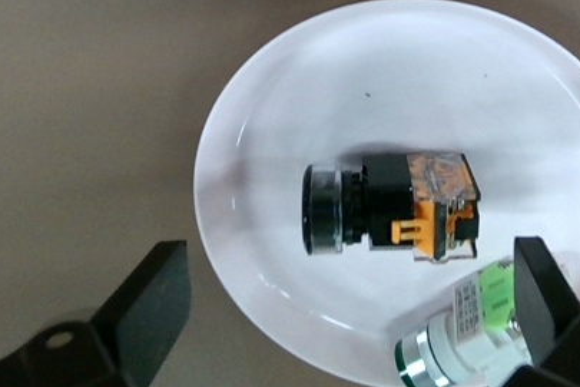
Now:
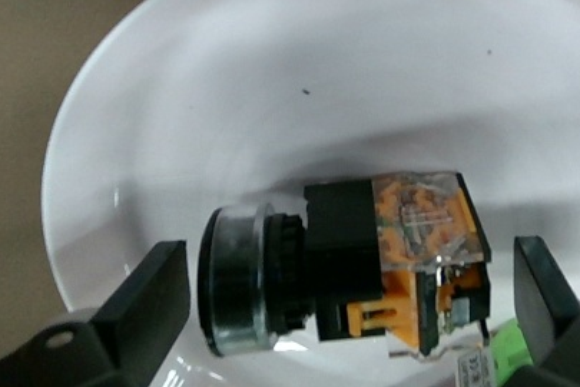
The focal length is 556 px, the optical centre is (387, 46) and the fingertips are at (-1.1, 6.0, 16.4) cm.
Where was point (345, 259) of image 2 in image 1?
[391, 195]
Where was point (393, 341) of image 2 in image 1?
[417, 251]
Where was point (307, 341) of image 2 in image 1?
[361, 252]
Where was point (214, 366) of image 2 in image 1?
[286, 282]
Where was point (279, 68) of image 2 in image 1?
[351, 79]
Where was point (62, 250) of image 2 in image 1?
[200, 191]
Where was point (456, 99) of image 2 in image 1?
[462, 104]
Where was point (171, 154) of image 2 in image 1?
[275, 131]
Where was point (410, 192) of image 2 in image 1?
[431, 163]
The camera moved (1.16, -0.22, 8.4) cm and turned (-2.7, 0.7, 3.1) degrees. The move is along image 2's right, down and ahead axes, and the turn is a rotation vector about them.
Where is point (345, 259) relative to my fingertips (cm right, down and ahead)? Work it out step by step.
In image 1: (391, 195)
Lens distortion: small
Without the rotation = (391, 195) rotated by (2.7, -0.7, -3.1) degrees = (391, 167)
Disparity in y = 167 - 259 = -92 px
Pixels from centre = 167 - 46 = 121 px
Depth = (focal length × move down - pixels from centre × move ahead) / disparity = (556 × (-0.22) - 121 × 8.4) / (-92) = (-122.32 - 1016.4) / (-92) = -1138.72 / (-92) = 12.4 cm
Right of the camera = (x - centre x) × depth / focal length = (345 - 387) × 12.4 / 556 = -0.9 cm
Down from the camera = (y - centre y) × depth / focal length = (259 - 46) × 12.4 / 556 = 4.8 cm
From the fingertips = (right, down, depth) - fingertips = (-0.9, 4.8, 12.4) - (-1.1, 6.0, 16.4) = (0.2, -1.2, -4.0) cm
Between the fingers? maybe
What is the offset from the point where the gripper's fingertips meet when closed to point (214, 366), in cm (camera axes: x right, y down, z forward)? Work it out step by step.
In image 1: (286, 282)
Lens distortion: small
Without the rotation = (286, 282) rotated by (2.7, -0.7, -3.1) degrees = (293, 257)
Disparity in y = 257 - 366 = -109 px
Pixels from centre = 257 - 46 = 211 px
Depth = (focal length × move down - pixels from centre × move ahead) / disparity = (556 × (-0.22) - 211 × 8.4) / (-109) = (-122.32 - 1772.4) / (-109) = -1894.72 / (-109) = 17.4 cm
Right of the camera = (x - centre x) × depth / focal length = (214 - 387) × 17.4 / 556 = -5.4 cm
Down from the camera = (y - centre y) × depth / focal length = (366 - 46) × 17.4 / 556 = 10.0 cm
From the fingertips = (right, down, depth) - fingertips = (-5.4, 10.0, 17.4) - (-1.1, 6.0, 16.4) = (-4.3, 4.0, 1.0) cm
Between the fingers? no
